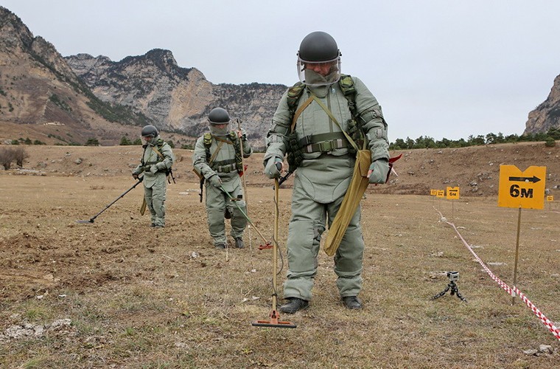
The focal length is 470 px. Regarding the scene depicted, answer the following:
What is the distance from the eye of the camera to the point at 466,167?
41.2m

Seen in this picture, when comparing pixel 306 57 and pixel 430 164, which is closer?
pixel 306 57

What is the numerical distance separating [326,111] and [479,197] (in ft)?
107

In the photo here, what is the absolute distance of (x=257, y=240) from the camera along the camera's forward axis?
32.4ft

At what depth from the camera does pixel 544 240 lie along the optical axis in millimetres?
12266

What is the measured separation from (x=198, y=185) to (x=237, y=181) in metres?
26.9

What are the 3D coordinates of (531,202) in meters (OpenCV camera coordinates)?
(3.00, 0.22, 5.57)

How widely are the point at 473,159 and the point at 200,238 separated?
3776 cm

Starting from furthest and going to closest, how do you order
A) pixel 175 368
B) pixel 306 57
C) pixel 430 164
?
pixel 430 164
pixel 306 57
pixel 175 368

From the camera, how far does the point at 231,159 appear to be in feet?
28.8

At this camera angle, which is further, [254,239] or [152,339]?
[254,239]

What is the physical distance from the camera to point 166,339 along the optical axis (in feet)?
11.5

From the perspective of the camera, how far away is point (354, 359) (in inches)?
129

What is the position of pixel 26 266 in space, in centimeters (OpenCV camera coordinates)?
(-314, 102, 580)

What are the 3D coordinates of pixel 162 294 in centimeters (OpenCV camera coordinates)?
(-120, 112, 479)

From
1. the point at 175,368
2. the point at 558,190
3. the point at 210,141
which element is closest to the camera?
the point at 175,368

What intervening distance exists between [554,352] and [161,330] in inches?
117

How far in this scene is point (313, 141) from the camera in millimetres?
4836

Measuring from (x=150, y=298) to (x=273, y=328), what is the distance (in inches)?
57.0

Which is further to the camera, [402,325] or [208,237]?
[208,237]

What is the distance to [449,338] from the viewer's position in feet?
12.4

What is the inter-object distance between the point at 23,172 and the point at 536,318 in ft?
136

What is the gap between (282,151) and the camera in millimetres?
4949
